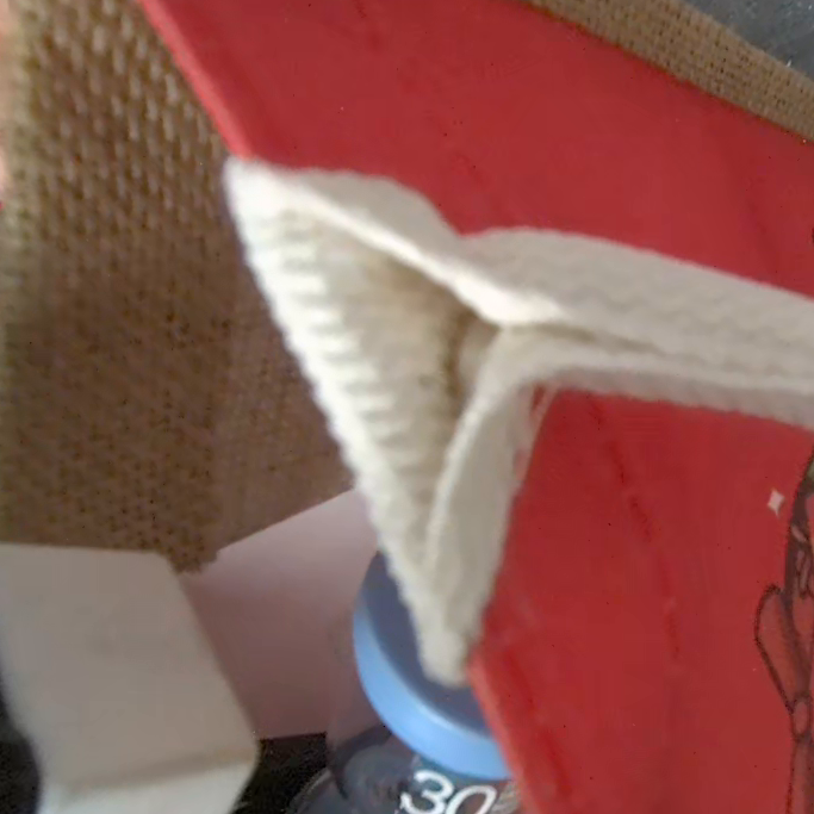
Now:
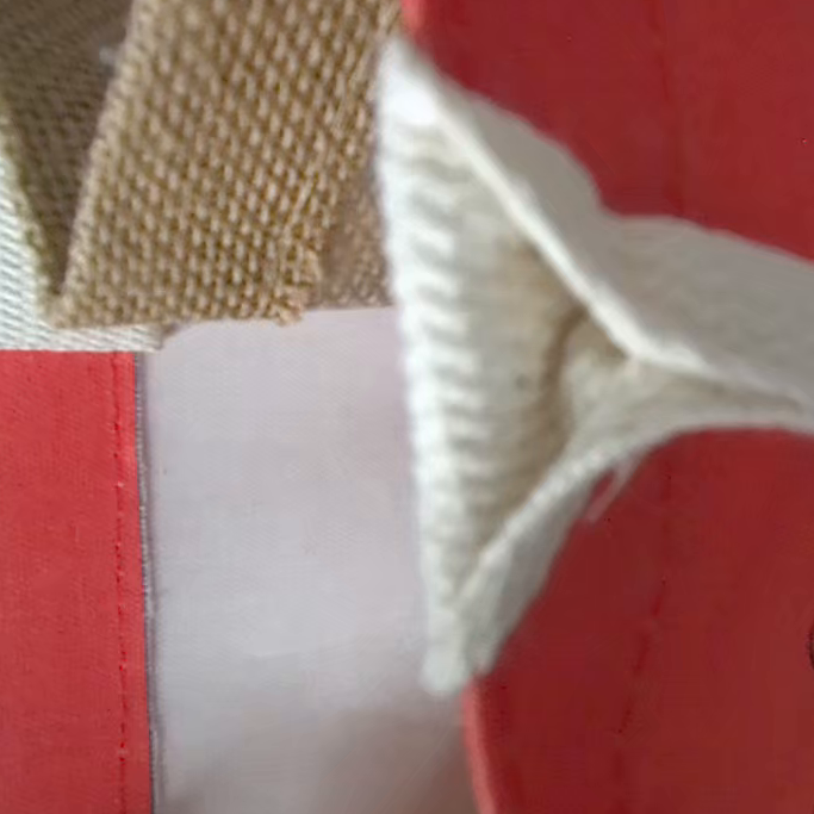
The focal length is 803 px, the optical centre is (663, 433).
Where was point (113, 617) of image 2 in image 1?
out of view
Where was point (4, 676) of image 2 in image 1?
out of view
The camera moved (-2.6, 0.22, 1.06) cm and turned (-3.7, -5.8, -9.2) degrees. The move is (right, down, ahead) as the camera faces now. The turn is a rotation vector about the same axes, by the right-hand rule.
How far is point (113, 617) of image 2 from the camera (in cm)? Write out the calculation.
Same point in image 1: out of view, so can't triangulate
Depth by eye ~ 16.8 cm
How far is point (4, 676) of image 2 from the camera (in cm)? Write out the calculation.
Same point in image 1: out of view, so can't triangulate
Depth by eye ~ 15.2 cm
